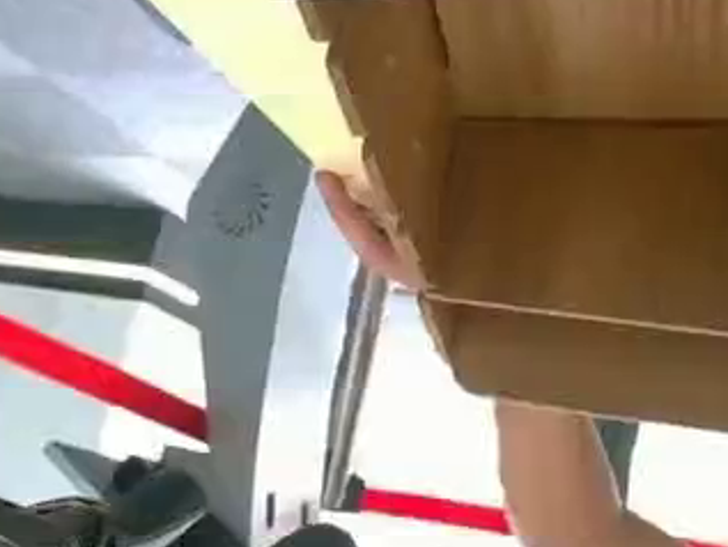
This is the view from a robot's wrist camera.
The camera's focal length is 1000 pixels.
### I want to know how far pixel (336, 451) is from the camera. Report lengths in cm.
about 167.2 cm

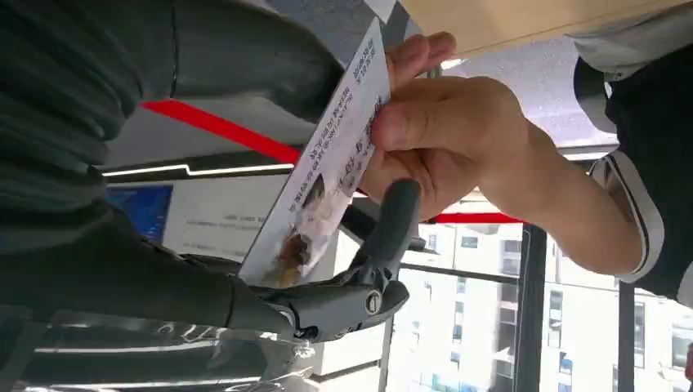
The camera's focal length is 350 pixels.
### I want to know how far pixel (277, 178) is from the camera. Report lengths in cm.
about 417.4 cm

